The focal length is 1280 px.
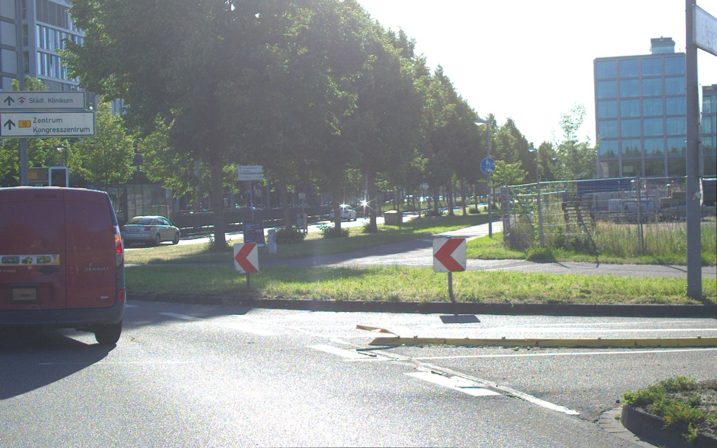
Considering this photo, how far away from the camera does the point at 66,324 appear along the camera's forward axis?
13171 millimetres

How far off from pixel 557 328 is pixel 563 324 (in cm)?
54

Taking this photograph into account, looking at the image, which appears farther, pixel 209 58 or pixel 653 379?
pixel 209 58

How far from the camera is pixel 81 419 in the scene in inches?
367

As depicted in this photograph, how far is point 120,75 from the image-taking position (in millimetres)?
40924

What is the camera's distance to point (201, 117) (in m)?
42.0

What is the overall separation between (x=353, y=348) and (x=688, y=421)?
260 inches

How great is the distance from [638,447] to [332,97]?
35.6m

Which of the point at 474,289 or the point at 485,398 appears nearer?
the point at 485,398

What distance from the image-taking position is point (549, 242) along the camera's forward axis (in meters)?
33.1

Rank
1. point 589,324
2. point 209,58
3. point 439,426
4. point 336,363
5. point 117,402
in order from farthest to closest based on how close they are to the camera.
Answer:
point 209,58
point 589,324
point 336,363
point 117,402
point 439,426

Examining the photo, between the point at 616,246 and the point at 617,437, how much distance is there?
76.0 feet

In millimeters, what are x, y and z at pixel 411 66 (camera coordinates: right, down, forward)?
(2756, -7613, 64054)

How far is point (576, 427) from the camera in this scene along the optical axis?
28.9 feet

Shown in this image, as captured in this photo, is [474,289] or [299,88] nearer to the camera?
[474,289]

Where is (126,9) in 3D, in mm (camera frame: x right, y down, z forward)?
(-7853, -7146, 43727)

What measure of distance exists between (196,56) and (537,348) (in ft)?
94.5

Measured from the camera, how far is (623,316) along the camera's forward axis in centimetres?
1733

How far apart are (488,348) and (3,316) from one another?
502cm

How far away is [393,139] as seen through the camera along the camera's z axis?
63465 millimetres

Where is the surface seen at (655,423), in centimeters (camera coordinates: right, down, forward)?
(188, 128, 806)

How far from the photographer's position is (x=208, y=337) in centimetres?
1556

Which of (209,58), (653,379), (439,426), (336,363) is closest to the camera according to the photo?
(439,426)
